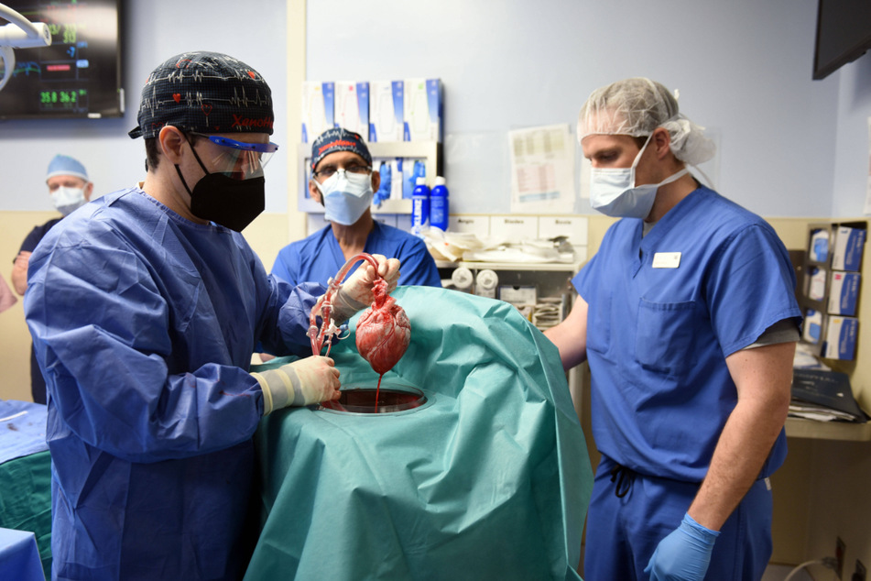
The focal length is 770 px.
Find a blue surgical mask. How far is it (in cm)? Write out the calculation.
Position in the image: (625, 191)
Opposite edges: (590, 194), (688, 170)
Size in the image = √((688 − 590)² + (194 − 170)²) = 101 px
Actual size ≈ 19.5 cm
Distance = focal length × actual size / size in the image = 770 × 19.5 / 101 = 148.7 cm
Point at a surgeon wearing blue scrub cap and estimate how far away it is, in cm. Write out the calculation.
Position in the image: (65, 202)
Opposite edges: (34, 400), (67, 155)
Size in the image = √((67 − 34)² + (400 − 155)²) = 247 px
Actual size ≈ 89.8 cm
Distance = focal length × actual size / size in the image = 770 × 89.8 / 247 = 279.9 cm
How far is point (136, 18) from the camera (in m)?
2.914
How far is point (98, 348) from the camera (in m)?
0.931
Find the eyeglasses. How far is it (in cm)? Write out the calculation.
Position in the image: (239, 156)
Opposite edges: (188, 132), (267, 161)
Size in the image = √((267 − 188)² + (161 − 132)²) = 84 px
Actual size ≈ 12.6 cm
Distance = focal length × actual size / size in the image = 770 × 12.6 / 84 = 115.5 cm
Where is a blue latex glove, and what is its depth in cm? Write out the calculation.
Position in the image: (683, 553)
Opposite edges: (650, 580), (710, 529)
Size in the image = √((710 − 650)² + (580 − 529)²) = 79 px
Actual size ≈ 13.1 cm
Distance = focal length × actual size / size in the image = 770 × 13.1 / 79 = 127.7 cm
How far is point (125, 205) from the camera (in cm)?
106.5
